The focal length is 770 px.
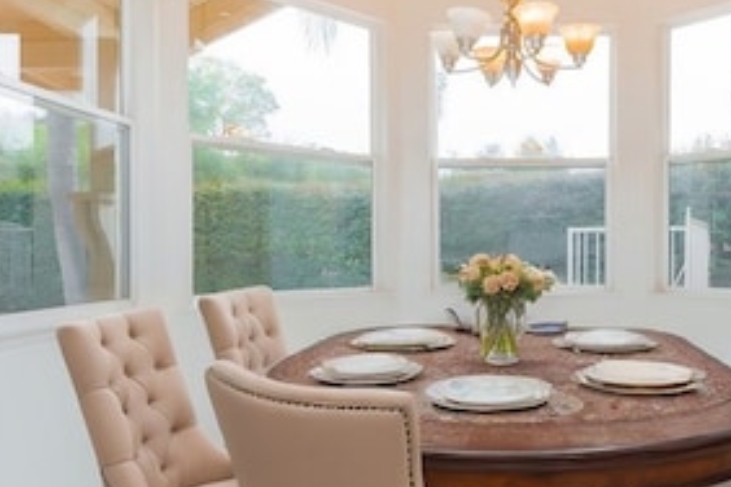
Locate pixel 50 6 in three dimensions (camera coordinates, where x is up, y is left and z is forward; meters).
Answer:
(0.80, 1.02, 2.91)

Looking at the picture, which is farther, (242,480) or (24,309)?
(24,309)

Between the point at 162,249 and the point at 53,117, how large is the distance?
0.71 m

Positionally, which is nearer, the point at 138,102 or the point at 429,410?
the point at 429,410

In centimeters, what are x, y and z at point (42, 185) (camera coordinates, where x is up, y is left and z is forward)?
(19, 103, 283)

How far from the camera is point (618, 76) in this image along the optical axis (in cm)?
373

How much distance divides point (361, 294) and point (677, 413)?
2.52 meters

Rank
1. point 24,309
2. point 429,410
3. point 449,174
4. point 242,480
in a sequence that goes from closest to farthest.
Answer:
point 242,480 < point 429,410 < point 24,309 < point 449,174

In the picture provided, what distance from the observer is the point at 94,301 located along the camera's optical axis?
3.10 m

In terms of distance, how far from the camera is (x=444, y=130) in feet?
13.0

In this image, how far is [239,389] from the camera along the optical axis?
3.70 ft

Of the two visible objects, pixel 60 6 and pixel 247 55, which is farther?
pixel 247 55

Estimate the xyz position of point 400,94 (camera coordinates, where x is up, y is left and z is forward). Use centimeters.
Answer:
(75, -21, 400)

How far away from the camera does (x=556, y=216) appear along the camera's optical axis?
12.6ft

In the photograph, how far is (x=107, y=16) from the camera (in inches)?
129

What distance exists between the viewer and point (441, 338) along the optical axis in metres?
2.54

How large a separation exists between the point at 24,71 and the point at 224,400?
1.93 metres

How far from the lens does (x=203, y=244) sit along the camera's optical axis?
3.60 m

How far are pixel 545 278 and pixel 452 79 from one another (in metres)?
2.07

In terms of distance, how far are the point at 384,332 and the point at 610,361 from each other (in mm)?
853

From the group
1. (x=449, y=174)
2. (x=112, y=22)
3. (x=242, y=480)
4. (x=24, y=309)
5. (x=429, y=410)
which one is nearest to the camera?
(x=242, y=480)

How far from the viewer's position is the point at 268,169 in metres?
3.78

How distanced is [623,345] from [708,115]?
1.81 m
